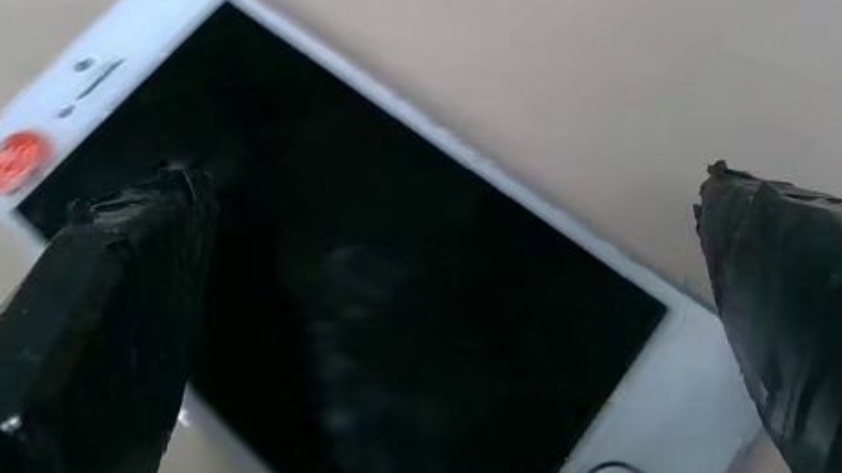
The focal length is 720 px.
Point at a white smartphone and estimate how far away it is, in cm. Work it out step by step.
Location: (468, 390)
Edge pixels: (246, 463), (466, 146)
Size in pixels = √((466 − 246)² + (463 − 146)²) = 386 px
Real size ≈ 5.5 cm
Distance from the camera = focal length × real size / size in pixels = 720 × 5.5 / 386 = 10.3 cm
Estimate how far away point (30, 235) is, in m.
0.12
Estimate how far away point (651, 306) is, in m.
0.10
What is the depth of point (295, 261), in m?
0.11
